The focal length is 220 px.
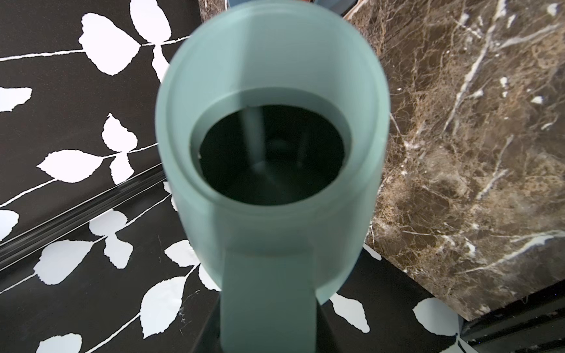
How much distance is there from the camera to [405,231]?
0.385m

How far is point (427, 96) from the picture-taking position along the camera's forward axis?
27.5cm

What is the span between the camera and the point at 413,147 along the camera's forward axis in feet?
1.027

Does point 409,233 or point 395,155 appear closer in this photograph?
point 395,155

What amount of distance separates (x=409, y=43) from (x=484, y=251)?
0.911 feet

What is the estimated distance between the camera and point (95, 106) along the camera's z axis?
43.8 cm

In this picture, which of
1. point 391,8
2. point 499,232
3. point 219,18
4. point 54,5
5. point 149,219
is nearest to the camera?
point 219,18

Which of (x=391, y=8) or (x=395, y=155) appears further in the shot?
(x=395, y=155)

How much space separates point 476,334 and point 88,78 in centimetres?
82.7

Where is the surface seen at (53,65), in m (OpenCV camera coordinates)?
(-0.407, -0.185, 0.364)

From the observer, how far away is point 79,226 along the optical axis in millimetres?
495

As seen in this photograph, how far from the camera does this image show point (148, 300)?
404 mm

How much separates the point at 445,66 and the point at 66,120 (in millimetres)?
631

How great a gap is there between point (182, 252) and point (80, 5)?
1.531 feet

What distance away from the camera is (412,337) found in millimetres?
407

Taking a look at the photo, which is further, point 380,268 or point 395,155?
point 380,268

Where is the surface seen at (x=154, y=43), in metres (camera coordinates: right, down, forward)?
(-0.283, -0.274, 0.466)

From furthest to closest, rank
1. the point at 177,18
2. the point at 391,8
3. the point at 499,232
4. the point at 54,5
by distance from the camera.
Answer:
the point at 177,18 → the point at 54,5 → the point at 499,232 → the point at 391,8

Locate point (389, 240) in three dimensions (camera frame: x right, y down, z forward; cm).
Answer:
(19.7, 11.1, 41.8)

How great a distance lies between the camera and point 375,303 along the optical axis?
1.439 feet

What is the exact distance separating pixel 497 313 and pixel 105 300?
664mm

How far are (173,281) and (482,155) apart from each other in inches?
20.88

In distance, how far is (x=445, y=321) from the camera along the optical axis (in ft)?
1.407
